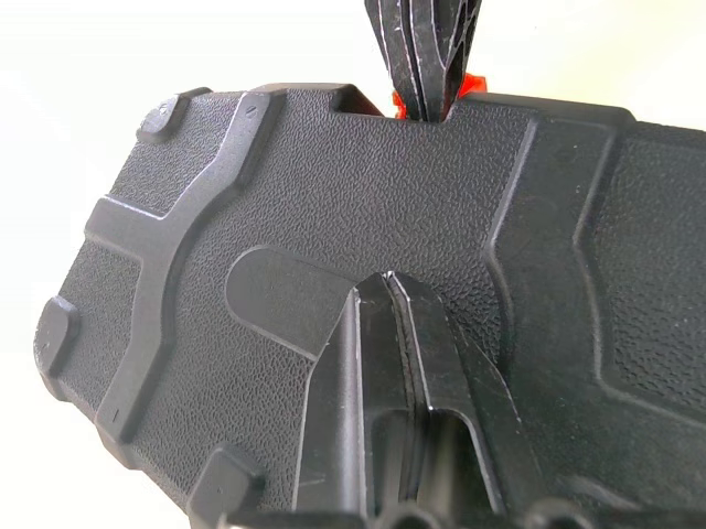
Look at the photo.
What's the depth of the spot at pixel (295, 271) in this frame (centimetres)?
About 11.6 cm

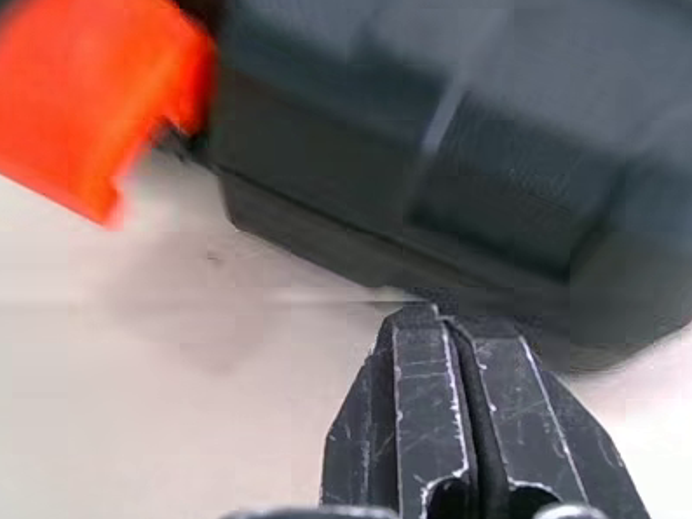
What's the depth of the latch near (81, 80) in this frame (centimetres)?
About 11.1 cm

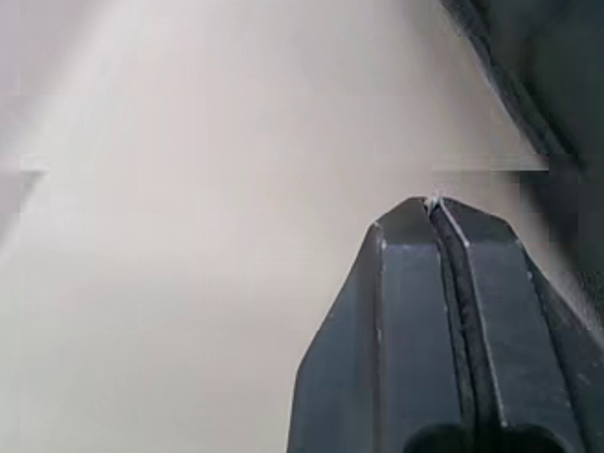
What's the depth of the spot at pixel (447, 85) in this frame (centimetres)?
About 19.8 cm

